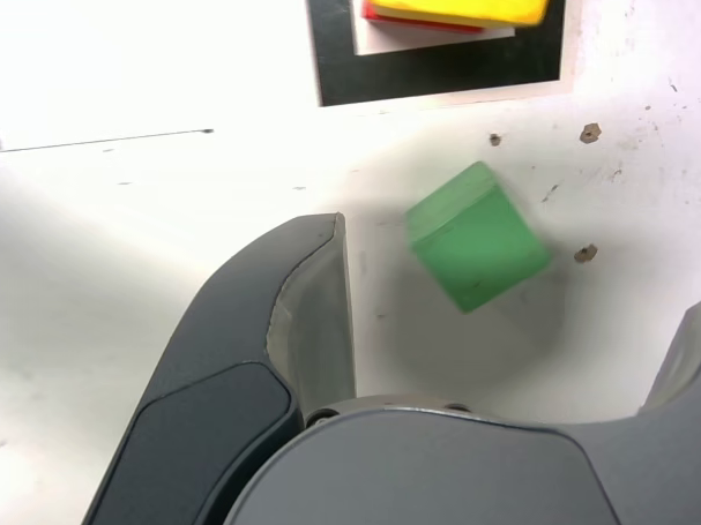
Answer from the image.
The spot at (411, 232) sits 19.1 cm from the camera.
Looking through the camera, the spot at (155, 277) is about 23.8 cm away.
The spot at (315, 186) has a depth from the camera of 20.9 cm.
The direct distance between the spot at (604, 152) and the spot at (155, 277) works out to 22.4 cm.
